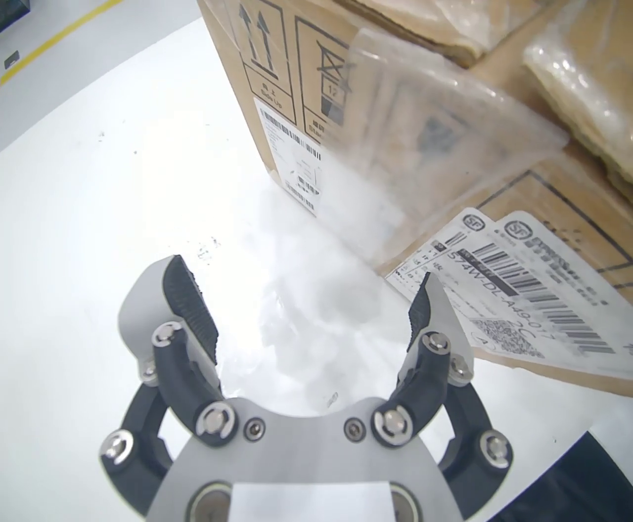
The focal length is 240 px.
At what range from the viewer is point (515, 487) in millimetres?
165

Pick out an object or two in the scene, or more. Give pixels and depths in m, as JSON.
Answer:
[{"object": "box wall", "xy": [276, 99], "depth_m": 0.107}]

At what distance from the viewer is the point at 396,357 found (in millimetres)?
190

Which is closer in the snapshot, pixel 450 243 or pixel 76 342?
pixel 450 243

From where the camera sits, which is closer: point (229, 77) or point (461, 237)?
point (461, 237)

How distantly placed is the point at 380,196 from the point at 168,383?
106 millimetres

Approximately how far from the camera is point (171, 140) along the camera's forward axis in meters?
0.239

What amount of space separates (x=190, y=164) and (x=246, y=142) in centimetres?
6.0

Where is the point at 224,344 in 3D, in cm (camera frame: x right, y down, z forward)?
(-7.0, 6.8, 19.7)

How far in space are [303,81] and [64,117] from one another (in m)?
0.349

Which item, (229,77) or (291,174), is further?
(291,174)

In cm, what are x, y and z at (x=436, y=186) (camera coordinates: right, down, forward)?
(4.3, -2.5, 7.7)

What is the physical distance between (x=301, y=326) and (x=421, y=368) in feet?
0.431

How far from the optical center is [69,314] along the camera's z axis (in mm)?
209

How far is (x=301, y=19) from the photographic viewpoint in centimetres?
6.5

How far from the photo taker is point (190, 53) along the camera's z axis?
0.259 metres

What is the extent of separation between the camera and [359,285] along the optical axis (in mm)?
201

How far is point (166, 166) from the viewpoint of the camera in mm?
234
